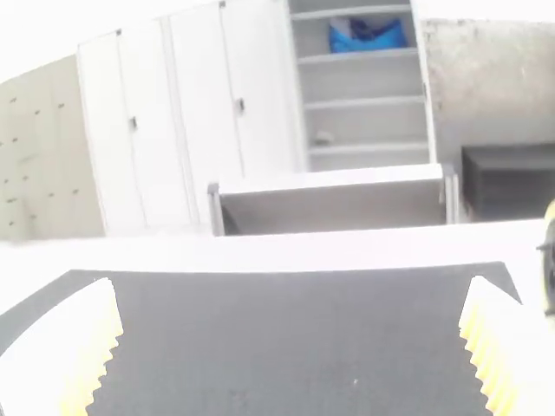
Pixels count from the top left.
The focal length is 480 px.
At what distance from the camera does the surface at 532,273 appear? Round it.
0.8 meters

At what distance from the camera does the surface at 68,187 appear? Round it.
4.2 meters

At what distance from the camera does the surface at 431,360 appear? Round it.
0.6 meters

